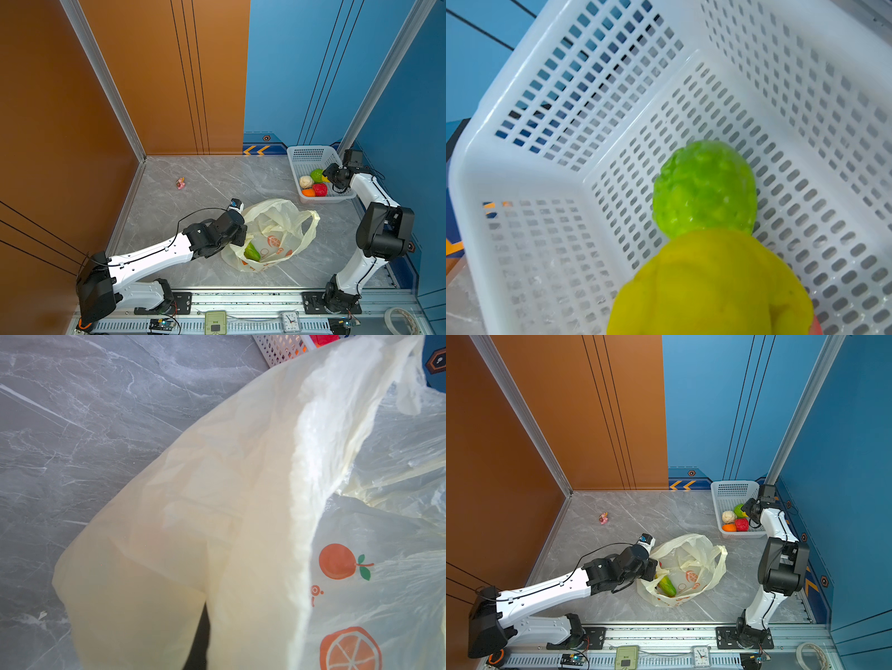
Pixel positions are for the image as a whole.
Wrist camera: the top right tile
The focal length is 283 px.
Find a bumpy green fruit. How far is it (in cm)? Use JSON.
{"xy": [705, 186], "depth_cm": 17.1}
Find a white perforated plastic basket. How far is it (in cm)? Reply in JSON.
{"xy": [465, 163], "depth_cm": 23.4}
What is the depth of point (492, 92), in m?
0.224
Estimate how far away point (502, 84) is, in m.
0.221
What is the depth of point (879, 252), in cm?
18.9
